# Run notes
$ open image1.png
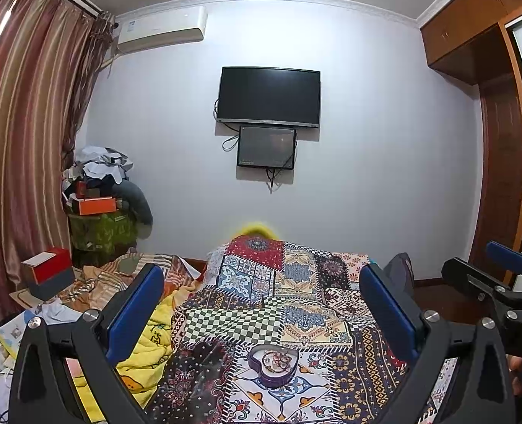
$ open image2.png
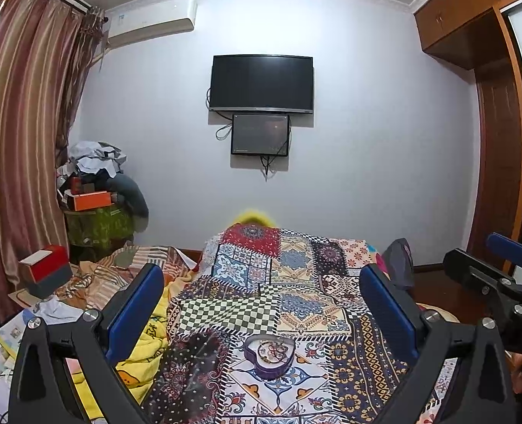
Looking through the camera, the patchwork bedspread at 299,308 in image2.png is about 533 mm away.
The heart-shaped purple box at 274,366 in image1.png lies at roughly 385 mm from the camera.
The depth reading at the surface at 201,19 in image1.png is 1362 mm.
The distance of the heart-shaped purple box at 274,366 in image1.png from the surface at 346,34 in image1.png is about 2150 mm.
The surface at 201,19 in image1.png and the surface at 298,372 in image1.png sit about 2166 mm from each other.
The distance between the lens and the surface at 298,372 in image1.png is 393 mm.
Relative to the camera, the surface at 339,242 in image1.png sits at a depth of 1733 mm.
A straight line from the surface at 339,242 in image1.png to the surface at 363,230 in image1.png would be 210 mm long.
